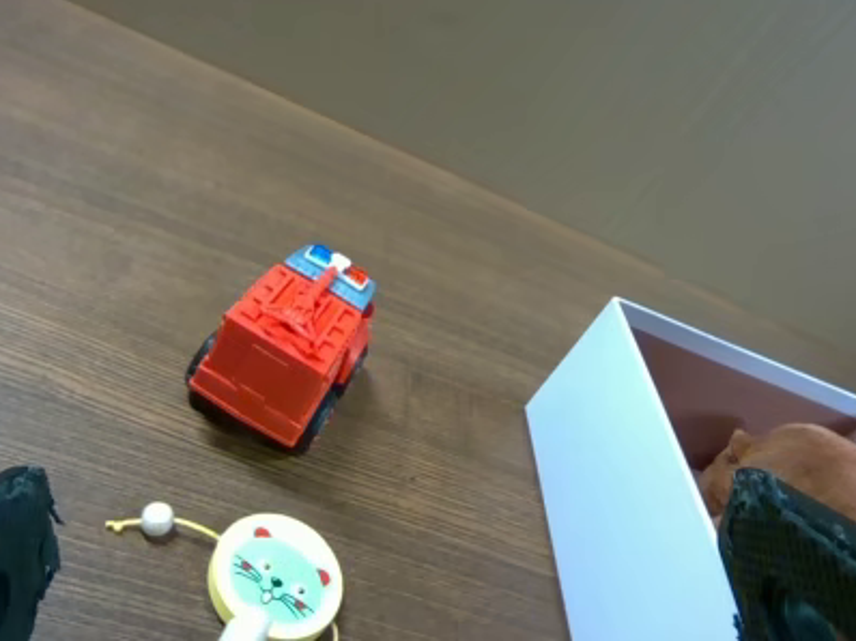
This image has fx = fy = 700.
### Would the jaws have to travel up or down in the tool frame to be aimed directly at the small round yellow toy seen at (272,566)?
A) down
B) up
A)

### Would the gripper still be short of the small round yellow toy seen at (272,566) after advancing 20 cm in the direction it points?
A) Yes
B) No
B)

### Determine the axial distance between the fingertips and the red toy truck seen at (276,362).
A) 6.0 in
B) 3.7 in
A)

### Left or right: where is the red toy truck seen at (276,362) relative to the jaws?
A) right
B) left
B)

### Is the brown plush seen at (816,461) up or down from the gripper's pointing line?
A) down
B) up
A)

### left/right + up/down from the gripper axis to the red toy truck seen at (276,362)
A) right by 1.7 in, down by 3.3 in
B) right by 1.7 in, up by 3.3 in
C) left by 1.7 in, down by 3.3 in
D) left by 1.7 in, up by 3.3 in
C)

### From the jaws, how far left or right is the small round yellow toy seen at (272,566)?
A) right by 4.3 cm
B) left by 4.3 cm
B)

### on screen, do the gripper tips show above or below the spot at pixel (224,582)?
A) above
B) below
A)

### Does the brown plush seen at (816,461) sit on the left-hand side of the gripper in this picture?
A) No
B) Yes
A)

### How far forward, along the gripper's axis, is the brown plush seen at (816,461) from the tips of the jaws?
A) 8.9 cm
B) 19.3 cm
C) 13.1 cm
B)

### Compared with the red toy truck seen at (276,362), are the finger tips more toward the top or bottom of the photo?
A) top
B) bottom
B)

